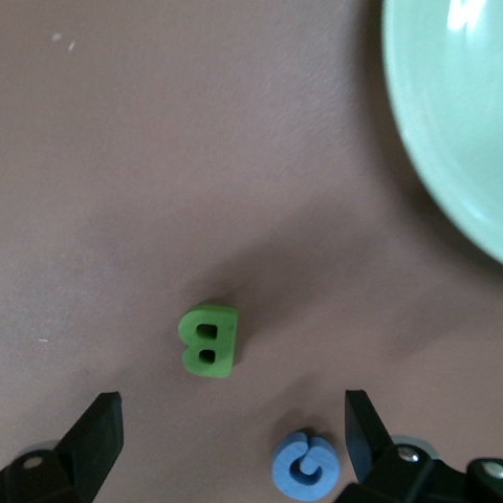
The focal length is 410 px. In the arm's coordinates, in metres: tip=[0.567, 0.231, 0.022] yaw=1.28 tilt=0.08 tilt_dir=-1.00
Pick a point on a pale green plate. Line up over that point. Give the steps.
Pale green plate: pixel (491, 75)
Spot straight below the gripper: (239, 369)
Gap right in the picture ~ 0.104 m
Gap up in the picture ~ 0.127 m
Picture right, in the arm's axes = (cos(yaw), sin(yaw)) = (cos(1.28), sin(1.28)) = (0.287, 0.958)
Picture up, in the arm's axes = (-sin(yaw), cos(yaw)) = (-0.958, 0.287)
Move = gap right * picture right + gap up * picture up = 0.104 * (0.287, 0.958) + 0.127 * (-0.958, 0.287) = (-0.092, 0.136) m
New position = tip + move = (0.567, 0.231) + (-0.092, 0.136) = (0.475, 0.367) m
Distance to move = sqrt((-0.092)**2 + 0.136**2) = 0.164 m
Already lined up (within 0.02 m)? 0.164 >= 0.02, so no
